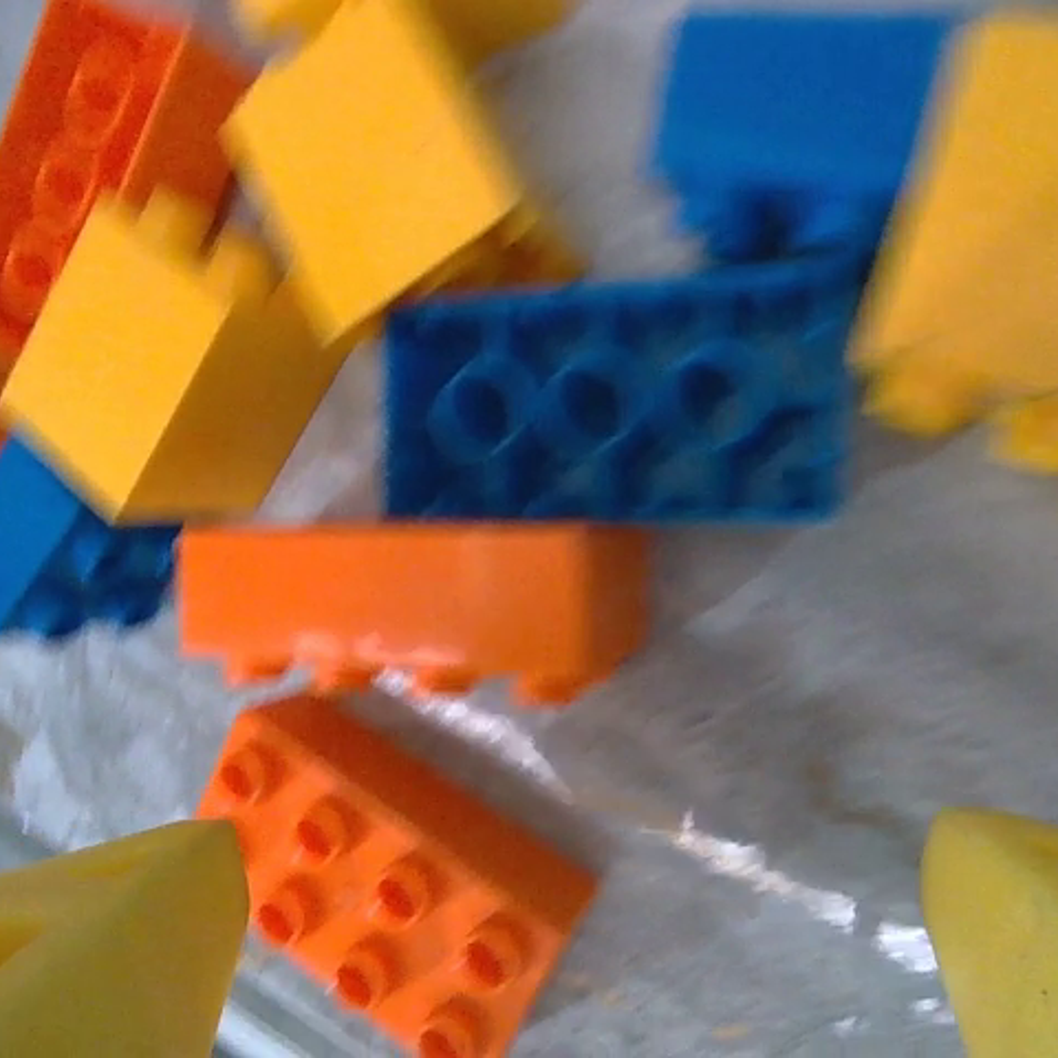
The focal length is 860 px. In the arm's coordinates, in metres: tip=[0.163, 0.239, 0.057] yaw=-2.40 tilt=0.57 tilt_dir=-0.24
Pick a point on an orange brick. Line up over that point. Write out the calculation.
Orange brick: pixel (411, 898)
Spot straight below the gripper: (678, 760)
Error right in the image ≈ -0.037 m
Error up in the image ≈ -0.019 m
Image right, in the arm's axes = (cos(yaw), sin(yaw)) = (cos(-2.40), sin(-2.40)) = (-0.737, -0.675)
Image up, in the arm's axes = (-sin(yaw), cos(yaw)) = (0.675, -0.737)
Move = error right · image right + error up · image up = -0.037 · (-0.737, -0.675) + (-0.019) · (0.675, -0.737) = (0.014, 0.039) m
New position = tip + move = (0.163, 0.239) + (0.014, 0.039) = (0.177, 0.278) m
Length of the move = √(0.014² + 0.039²) = 0.041 m
Lined up to begin with (within 0.02 m)? 0.041 ≥ 0.02, so no
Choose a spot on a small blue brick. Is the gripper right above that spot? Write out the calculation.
Small blue brick: pixel (29, 560)
Spot straight below the gripper: (678, 760)
Error right in the image ≈ -0.098 m
Error up in the image ≈ 0.033 m
Image right, in the arm's axes = (cos(yaw), sin(yaw)) = (cos(-2.40), sin(-2.40)) = (-0.737, -0.675)
Image up, in the arm's axes = (-sin(yaw), cos(yaw)) = (0.675, -0.737)
Move = error right · image right + error up · image up = -0.098 · (-0.737, -0.675) + 0.033 · (0.675, -0.737) = (0.095, 0.042) m
New position = tip + move = (0.163, 0.239) + (0.095, 0.042) = (0.258, 0.281) m
Length of the move = √(0.095² + 0.042²) = 0.104 m
Lined up (within 0.02 m)? 0.104 ≥ 0.02, so no
